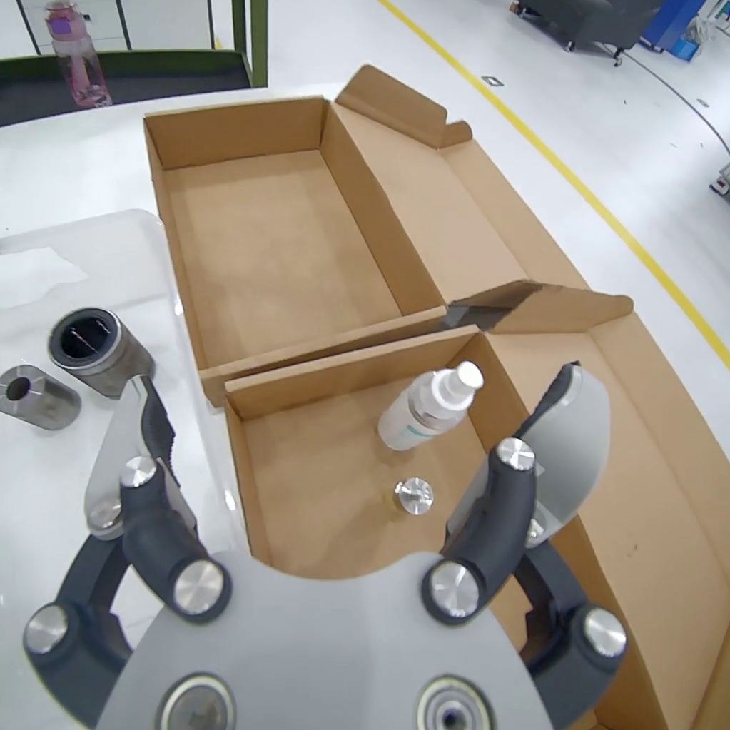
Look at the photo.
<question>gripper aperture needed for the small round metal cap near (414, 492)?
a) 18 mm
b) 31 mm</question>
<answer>b</answer>
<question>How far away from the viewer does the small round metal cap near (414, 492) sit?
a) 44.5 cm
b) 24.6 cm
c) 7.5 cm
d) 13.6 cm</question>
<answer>b</answer>
